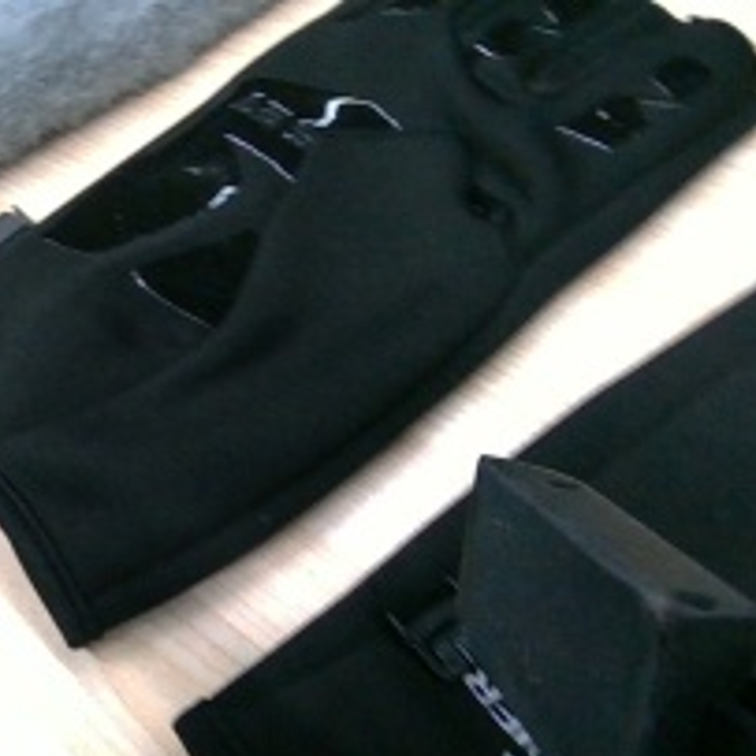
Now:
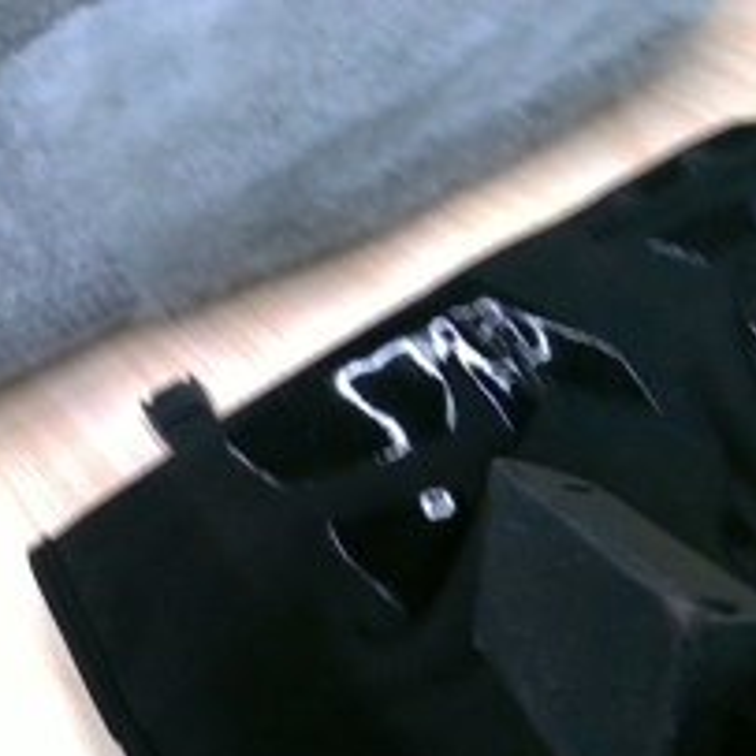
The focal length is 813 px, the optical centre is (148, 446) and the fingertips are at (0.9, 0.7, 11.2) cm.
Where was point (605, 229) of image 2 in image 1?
[348, 17]
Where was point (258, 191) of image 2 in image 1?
[43, 27]
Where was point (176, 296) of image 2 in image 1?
out of view
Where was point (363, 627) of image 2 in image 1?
[170, 340]
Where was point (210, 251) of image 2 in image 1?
[9, 88]
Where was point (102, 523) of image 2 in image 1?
out of view
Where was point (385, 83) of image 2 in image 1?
out of view
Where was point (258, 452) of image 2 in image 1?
[72, 238]
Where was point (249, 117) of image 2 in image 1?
out of view
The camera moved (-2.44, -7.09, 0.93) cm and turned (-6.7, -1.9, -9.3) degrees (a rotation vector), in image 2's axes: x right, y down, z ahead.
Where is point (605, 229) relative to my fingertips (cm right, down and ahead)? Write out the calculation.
Match in image 1: (348, 17)
Lens distortion: small
With the camera's turn undone = (348, 17) rotated by (6.7, 1.9, 9.3) degrees = (473, -73)
Parallax in y = -73 - 229 = -302 px
Pixels from centre = -73 - 446 = -519 px
Depth = (focal length · move down - pixels from centre · move ahead) / parallax = (813 · (-7.09) - (-519) · 0.93) / (-302) = (-5764.17 - (-482.67)) / (-302) = -5281.5 / (-302) = 17.5 cm
Right of the camera = (x - centre x) · depth / focal length = (605 - 148) · 17.5 / 813 = 9.8 cm
Down from the camera = (y - centre y) · depth / focal length = (229 - 446) · 17.5 / 813 = -4.7 cm
From the fingertips = (right, down, depth) - fingertips = (9.8, -4.7, 17.5) - (0.9, 0.7, 11.2) = (8.9, -5.4, 6.3) cm
Between the fingers? no
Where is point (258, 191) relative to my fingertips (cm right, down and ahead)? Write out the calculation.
Match in image 1: (43, 27)
Lens distortion: small
With the camera's turn undone = (43, 27) rotated by (6.7, 1.9, 9.3) degrees = (145, -111)
Parallax in y = -111 - 191 = -302 px
Pixels from centre = -111 - 446 = -557 px
Depth = (focal length · move down - pixels from centre · move ahead) / parallax = (813 · (-7.09) - (-557) · 0.93) / (-302) = (-5764.17 - (-518.01)) / (-302) = -5246.16 / (-302) = 17.4 cm
Right of the camera = (x - centre x) · depth / focal length = (258 - 148) · 17.4 / 813 = 2.4 cm
Down from the camera = (y - centre y) · depth / focal length = (191 - 446) · 17.4 / 813 = -5.5 cm
From the fingertips = (right, down, depth) - fingertips = (2.4, -5.5, 17.4) - (0.9, 0.7, 11.2) = (1.5, -6.2, 6.2) cm
Between the fingers? no
